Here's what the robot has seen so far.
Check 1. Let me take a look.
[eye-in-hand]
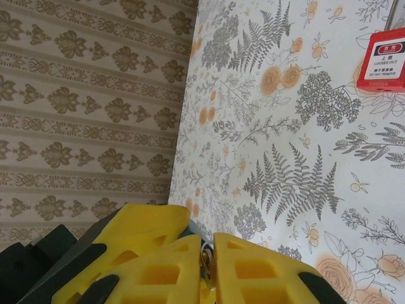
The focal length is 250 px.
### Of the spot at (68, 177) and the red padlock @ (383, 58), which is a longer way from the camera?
The spot at (68, 177).

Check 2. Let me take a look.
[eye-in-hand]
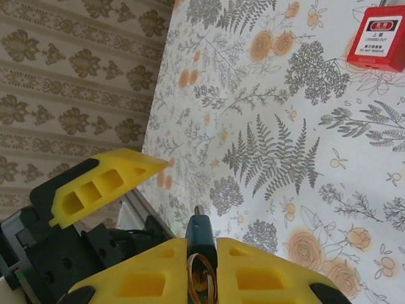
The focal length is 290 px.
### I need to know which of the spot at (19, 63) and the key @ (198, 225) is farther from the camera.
The spot at (19, 63).

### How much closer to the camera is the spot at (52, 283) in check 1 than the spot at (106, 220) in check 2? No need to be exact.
70 centimetres.

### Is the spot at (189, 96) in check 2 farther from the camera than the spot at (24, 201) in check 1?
No.

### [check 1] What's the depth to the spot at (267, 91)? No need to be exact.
About 35 centimetres.

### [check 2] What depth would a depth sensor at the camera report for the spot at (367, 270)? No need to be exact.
About 23 centimetres.

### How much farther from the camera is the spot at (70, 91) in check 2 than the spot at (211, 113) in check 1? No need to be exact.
16 centimetres.

